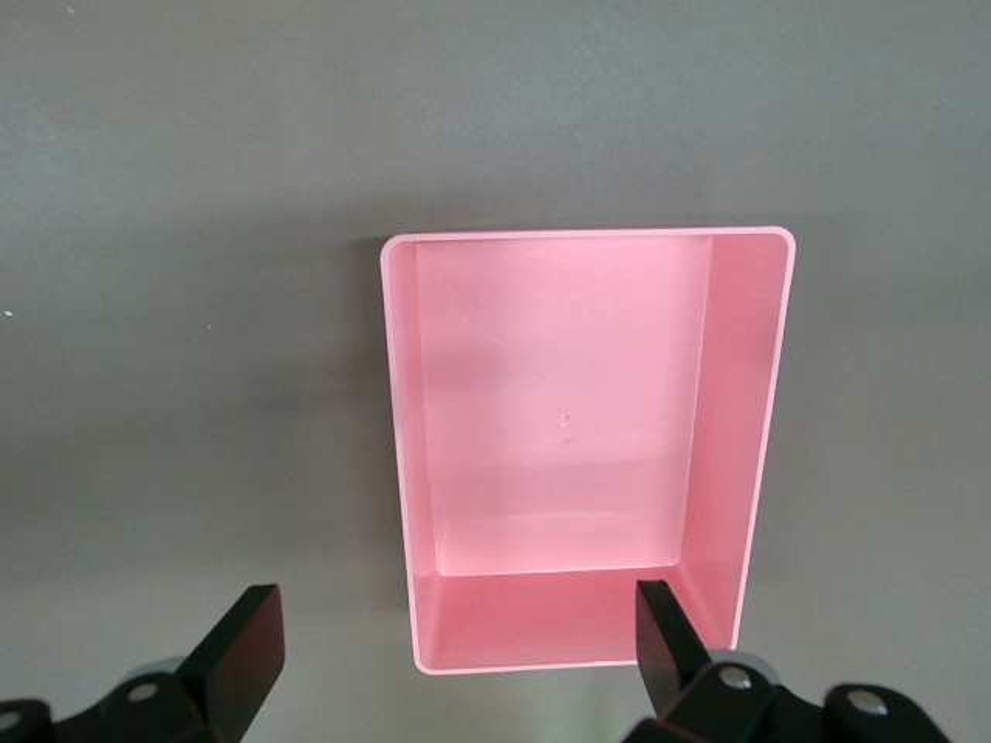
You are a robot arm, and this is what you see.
For the fingertips to meet the pink bin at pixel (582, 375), what sideways, vertical and forward/back shift is required? A rough figure will do.
=> Right by 8 centimetres, then up by 2 centimetres, then forward by 31 centimetres.
